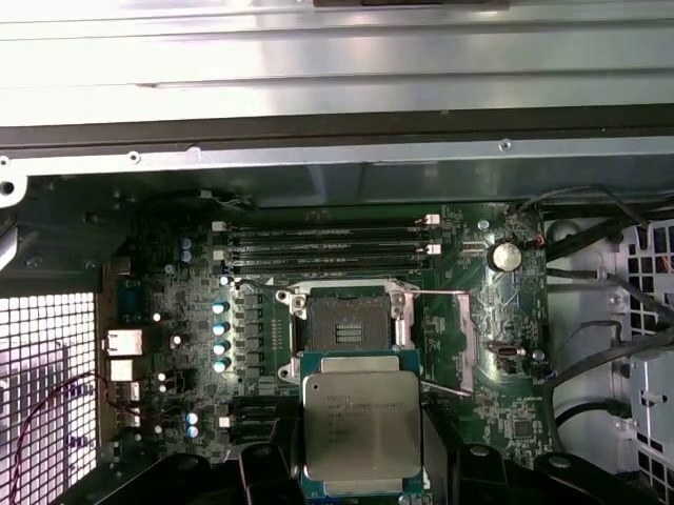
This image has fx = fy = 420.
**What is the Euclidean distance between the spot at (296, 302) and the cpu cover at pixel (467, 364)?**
13.0 cm

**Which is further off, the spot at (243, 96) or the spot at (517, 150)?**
The spot at (243, 96)

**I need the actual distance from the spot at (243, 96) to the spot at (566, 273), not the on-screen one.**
28.4 cm

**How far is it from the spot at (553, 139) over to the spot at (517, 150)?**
1.4 cm

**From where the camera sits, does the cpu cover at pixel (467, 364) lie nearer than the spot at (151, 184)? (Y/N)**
N

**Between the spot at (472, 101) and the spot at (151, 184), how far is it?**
24.4 cm

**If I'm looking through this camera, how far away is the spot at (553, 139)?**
15.3 cm

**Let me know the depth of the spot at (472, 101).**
32.5 cm

